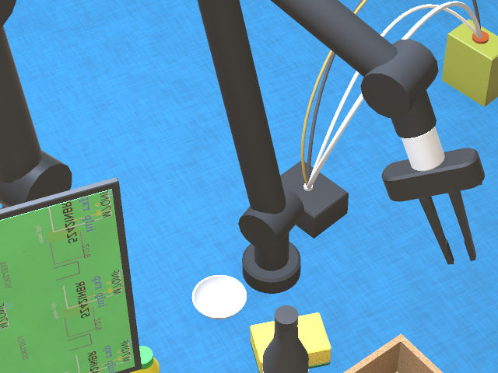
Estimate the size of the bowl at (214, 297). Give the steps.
Physical size ≈ 7.9 cm
Endpoints: (192, 297), (246, 297)
Size in pixels = 246 - 192 = 54 px
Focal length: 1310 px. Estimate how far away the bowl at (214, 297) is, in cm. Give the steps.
Distance from the camera = focal length * physical size / size in pixels = 1310 * 7.9 / 54 = 191.6 cm
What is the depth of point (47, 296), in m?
1.536
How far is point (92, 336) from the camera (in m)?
1.619
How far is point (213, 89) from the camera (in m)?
2.264
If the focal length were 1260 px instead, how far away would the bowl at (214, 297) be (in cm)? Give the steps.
Distance from the camera = focal length * physical size / size in pixels = 1260 * 7.9 / 54 = 184.3 cm
